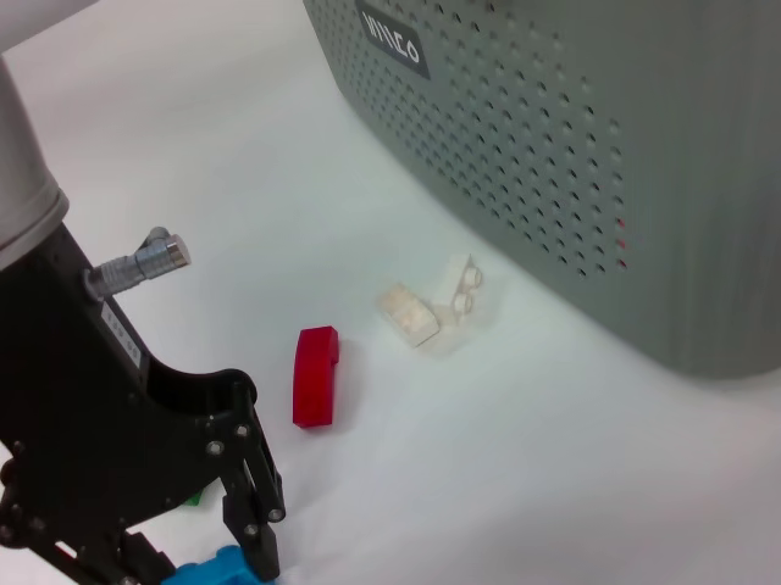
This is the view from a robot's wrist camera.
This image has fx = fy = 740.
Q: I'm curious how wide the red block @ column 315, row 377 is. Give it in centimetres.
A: 1.7 cm
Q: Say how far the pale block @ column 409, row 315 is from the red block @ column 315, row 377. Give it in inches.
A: 2.0 in
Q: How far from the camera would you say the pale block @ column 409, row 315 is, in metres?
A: 0.337 m
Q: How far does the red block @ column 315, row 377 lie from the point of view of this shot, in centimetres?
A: 31.9 cm
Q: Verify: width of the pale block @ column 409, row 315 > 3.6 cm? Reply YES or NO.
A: NO
